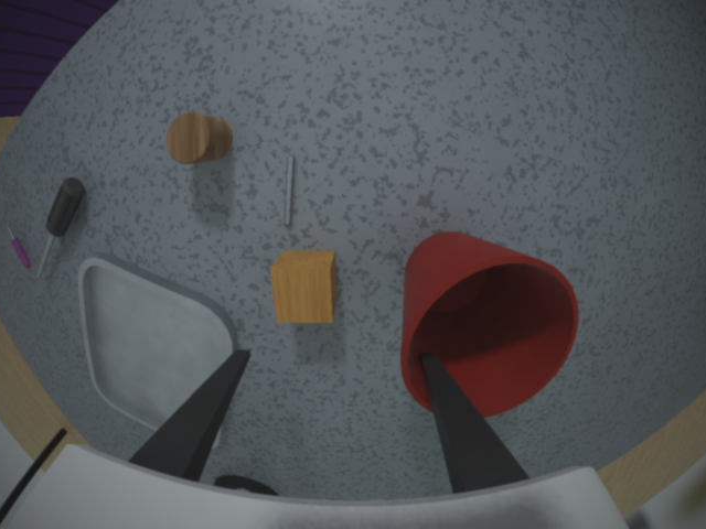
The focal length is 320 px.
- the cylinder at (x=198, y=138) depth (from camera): 15cm.
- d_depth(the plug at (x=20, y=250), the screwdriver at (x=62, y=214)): 3cm.
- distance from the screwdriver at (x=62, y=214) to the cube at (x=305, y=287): 22cm.
